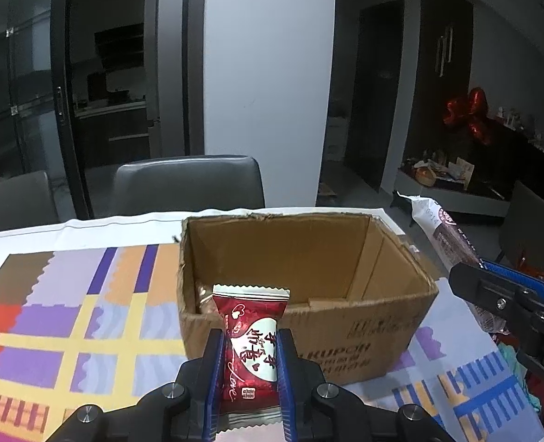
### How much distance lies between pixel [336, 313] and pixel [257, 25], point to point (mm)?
About 1296 mm

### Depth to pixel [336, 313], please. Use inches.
About 8.1 in

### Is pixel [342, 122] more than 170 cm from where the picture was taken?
Yes

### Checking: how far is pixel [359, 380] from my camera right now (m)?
About 0.290 m

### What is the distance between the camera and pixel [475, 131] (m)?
About 1.951 m

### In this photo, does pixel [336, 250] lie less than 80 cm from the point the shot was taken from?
Yes

